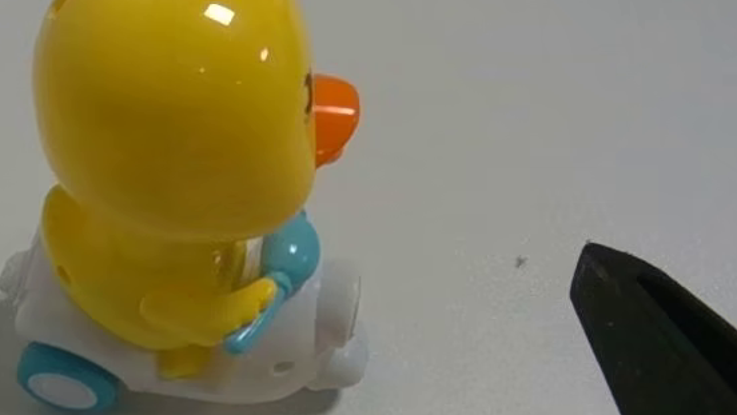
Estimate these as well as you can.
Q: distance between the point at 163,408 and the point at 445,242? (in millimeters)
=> 102
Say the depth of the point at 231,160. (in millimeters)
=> 142
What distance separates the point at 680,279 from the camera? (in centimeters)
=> 28.2
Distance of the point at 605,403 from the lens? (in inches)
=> 9.8
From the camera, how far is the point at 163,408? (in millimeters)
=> 219
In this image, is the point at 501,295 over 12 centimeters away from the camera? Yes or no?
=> yes
